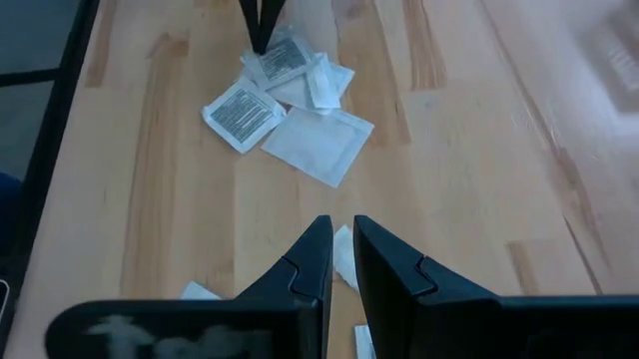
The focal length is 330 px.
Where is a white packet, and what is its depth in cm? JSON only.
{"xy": [245, 114], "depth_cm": 25.7}
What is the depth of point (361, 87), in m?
0.265
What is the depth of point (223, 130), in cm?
25.2
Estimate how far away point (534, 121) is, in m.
0.245
